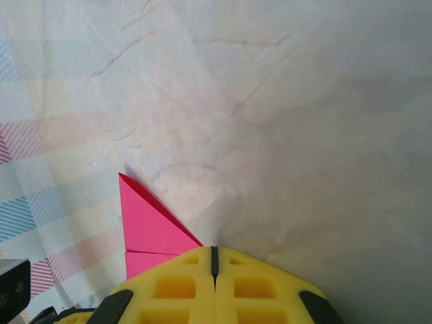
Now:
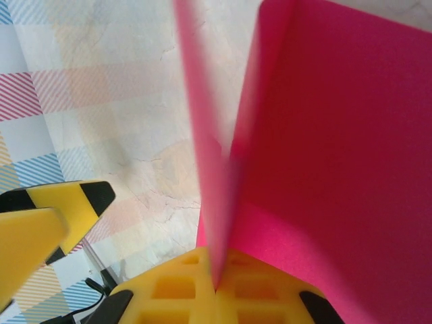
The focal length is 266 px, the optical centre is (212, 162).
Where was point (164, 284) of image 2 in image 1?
on the gripper
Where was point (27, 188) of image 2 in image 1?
out of view
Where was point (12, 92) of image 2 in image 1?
out of view
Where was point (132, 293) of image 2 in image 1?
on the gripper
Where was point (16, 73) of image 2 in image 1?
out of view
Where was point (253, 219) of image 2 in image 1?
hidden
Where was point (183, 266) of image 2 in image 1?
on the gripper
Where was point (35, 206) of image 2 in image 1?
out of view
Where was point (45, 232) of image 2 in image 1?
out of view
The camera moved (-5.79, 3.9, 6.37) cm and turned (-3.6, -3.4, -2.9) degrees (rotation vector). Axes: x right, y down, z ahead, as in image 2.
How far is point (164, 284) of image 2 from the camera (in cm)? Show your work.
In image 1: it moves with the camera, so can't triangulate
Depth: about 7.0 cm
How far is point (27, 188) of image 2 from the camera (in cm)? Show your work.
In image 1: out of view, so can't triangulate
Depth: about 19.5 cm
